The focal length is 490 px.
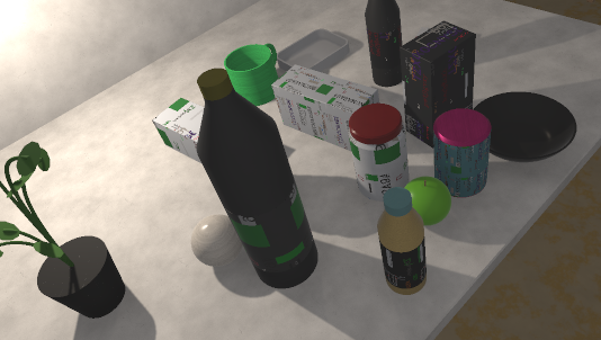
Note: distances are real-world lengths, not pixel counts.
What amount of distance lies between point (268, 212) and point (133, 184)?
15.95 inches

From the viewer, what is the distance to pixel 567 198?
5.696ft

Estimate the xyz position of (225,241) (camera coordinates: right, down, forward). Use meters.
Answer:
(-0.098, 0.094, 0.650)

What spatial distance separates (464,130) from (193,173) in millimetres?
456

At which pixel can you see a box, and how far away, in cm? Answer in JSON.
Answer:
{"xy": [321, 104], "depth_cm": 76.0}

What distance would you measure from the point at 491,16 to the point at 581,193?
3.494ft

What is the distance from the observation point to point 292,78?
816mm

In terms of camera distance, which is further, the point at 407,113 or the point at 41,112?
the point at 41,112

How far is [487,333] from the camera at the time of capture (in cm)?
147.6

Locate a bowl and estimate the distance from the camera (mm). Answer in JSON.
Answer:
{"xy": [527, 126], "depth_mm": 747}

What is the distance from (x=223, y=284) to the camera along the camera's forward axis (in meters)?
0.673

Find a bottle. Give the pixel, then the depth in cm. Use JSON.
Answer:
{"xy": [402, 242], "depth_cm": 52.6}

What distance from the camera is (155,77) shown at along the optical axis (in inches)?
42.76

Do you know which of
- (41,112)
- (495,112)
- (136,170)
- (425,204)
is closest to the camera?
(425,204)

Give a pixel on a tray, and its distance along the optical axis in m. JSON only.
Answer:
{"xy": [314, 51], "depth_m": 1.023}

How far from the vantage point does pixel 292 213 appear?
1.854ft

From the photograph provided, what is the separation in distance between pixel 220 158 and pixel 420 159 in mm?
379

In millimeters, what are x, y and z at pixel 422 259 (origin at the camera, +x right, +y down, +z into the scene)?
(142, 104, 565)

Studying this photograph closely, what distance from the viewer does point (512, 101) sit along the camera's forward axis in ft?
2.488

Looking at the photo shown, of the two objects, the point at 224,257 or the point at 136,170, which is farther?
the point at 136,170

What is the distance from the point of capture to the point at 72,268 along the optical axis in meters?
0.641
